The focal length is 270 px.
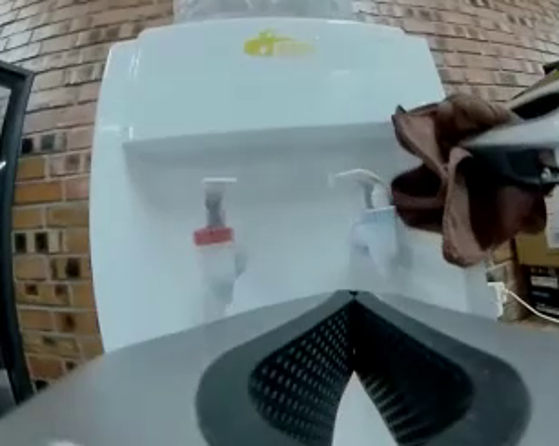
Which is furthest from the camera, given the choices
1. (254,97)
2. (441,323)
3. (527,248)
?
(527,248)

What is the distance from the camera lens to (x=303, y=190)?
0.220m

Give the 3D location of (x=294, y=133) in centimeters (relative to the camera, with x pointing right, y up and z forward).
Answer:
(0.9, 6.5, 19.5)

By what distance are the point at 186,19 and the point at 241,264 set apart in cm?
27.6

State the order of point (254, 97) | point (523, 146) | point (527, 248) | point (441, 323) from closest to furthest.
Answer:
point (441, 323) < point (523, 146) < point (254, 97) < point (527, 248)

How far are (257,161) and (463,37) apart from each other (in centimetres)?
90.9

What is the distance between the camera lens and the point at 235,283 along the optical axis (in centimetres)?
21.8

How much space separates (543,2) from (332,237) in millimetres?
1608

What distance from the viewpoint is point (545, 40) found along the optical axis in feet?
2.045

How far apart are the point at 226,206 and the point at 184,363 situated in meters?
0.155

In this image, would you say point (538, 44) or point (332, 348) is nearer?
point (332, 348)

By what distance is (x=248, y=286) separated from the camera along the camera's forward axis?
0.218 m

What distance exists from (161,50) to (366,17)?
28.31 inches

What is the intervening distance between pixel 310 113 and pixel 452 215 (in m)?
0.125

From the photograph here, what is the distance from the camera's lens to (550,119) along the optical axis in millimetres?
95

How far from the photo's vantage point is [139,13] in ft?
2.017

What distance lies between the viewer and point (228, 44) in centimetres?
18.9

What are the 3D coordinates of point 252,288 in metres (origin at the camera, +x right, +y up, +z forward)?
(-0.021, -0.050, 0.218)

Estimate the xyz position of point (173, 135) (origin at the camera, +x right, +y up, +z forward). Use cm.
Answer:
(-7.6, 5.8, 18.6)

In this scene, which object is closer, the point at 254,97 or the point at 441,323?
the point at 441,323

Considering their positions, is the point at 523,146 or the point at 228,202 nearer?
the point at 523,146

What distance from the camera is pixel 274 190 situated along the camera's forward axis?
22.0 cm

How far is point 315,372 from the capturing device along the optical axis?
0.297 ft
